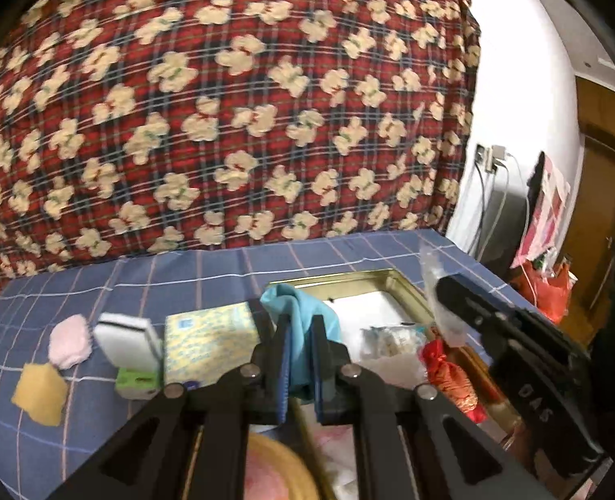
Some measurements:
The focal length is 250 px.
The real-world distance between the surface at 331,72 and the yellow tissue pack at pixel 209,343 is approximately 46.9 cm.
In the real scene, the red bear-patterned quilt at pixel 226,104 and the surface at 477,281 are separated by 58.5 cm, point to point.
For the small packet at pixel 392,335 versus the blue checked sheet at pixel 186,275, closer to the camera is the small packet.
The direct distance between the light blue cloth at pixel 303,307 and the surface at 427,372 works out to 18.4 cm.
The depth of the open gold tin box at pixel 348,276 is 33.6 cm.
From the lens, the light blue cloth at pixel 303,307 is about 12.0 cm away.
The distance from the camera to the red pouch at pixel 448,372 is 20.2 cm.
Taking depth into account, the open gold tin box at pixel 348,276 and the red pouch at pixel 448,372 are 18.4 cm apart.
